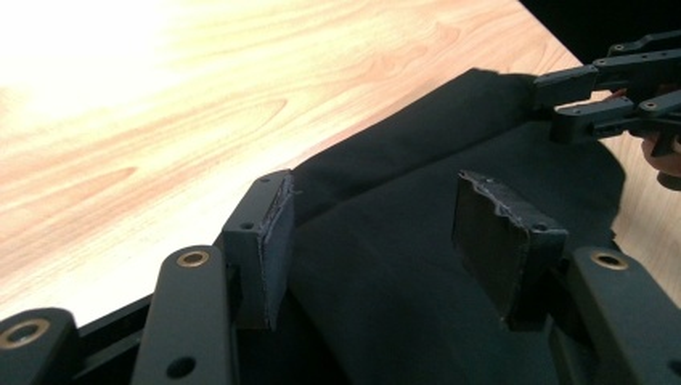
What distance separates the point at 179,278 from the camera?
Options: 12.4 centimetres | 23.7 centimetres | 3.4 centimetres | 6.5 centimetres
6.5 centimetres
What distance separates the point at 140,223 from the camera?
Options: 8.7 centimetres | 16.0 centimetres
16.0 centimetres
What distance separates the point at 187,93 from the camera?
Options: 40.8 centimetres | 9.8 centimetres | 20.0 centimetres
20.0 centimetres
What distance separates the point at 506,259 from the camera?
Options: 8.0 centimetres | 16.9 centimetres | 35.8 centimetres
8.0 centimetres
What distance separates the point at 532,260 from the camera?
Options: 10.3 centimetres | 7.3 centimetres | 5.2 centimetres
7.3 centimetres
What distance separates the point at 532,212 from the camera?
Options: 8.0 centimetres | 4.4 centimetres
8.0 centimetres
